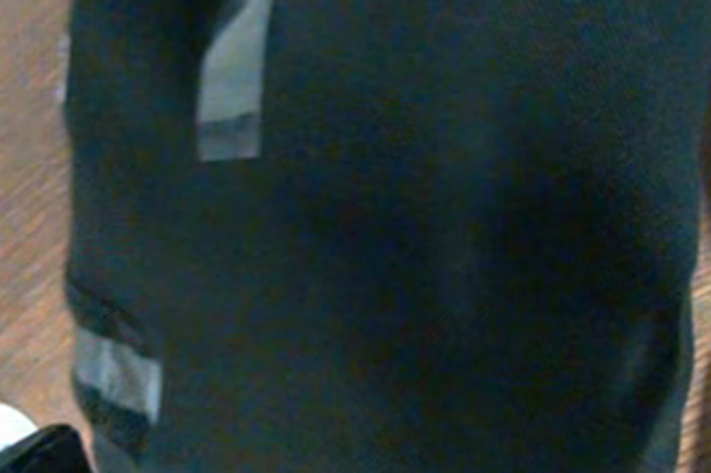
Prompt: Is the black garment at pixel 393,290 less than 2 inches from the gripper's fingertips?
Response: yes

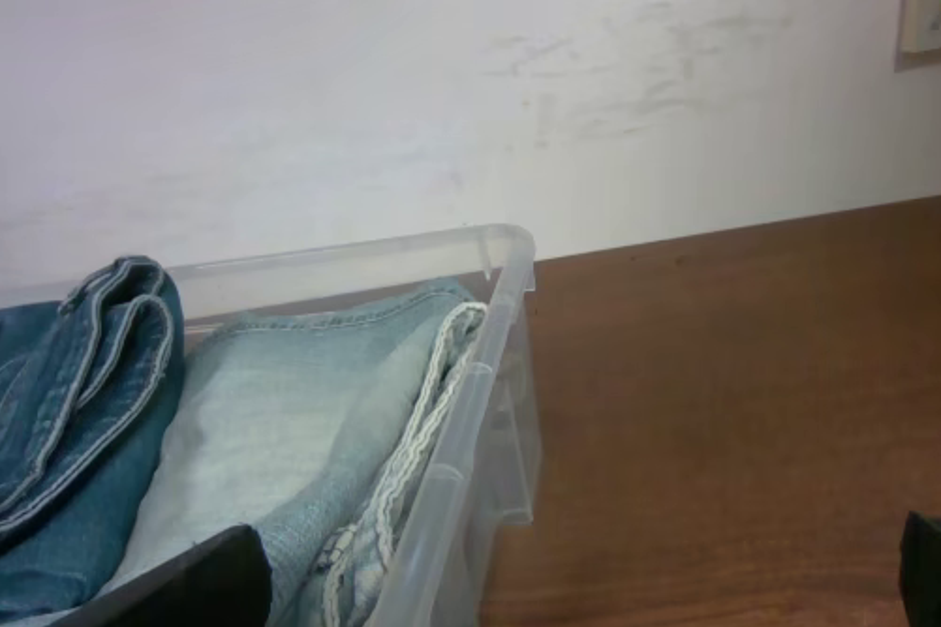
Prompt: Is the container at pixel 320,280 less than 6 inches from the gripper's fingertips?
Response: no

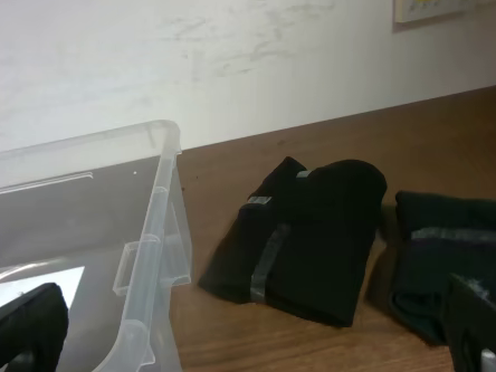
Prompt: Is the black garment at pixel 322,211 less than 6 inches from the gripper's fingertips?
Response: no

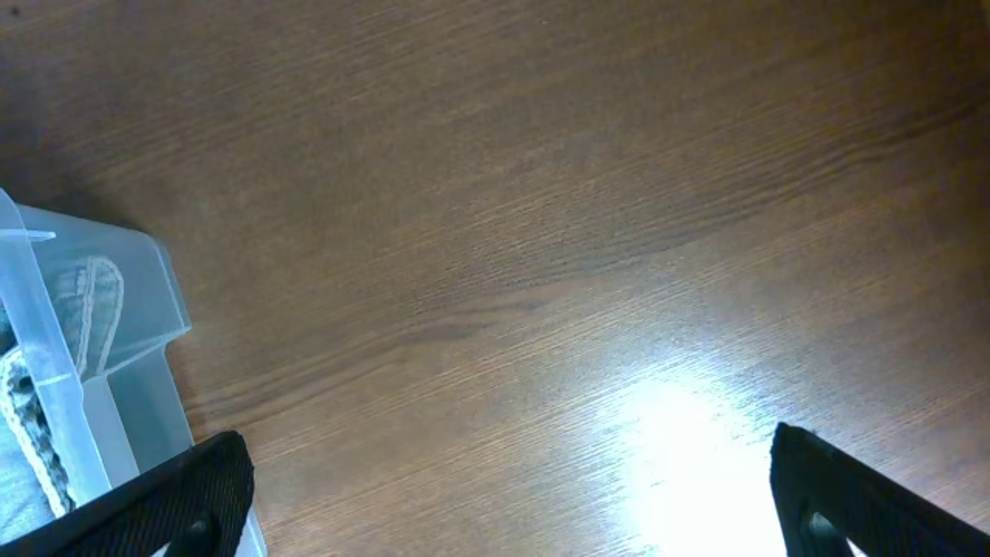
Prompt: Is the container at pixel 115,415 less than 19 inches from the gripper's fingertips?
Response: yes

